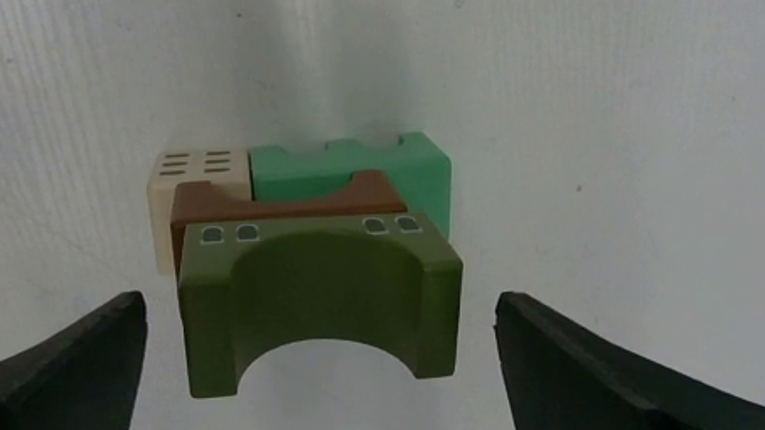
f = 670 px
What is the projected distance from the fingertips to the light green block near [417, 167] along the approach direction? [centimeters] 5 cm.
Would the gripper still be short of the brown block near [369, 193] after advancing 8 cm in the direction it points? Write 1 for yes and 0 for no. 0
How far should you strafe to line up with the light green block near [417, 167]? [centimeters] 3 cm to the right.
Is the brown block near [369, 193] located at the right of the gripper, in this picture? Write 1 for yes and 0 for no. 1
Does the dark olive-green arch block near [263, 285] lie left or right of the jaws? Left.
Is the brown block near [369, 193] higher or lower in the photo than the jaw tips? Higher.
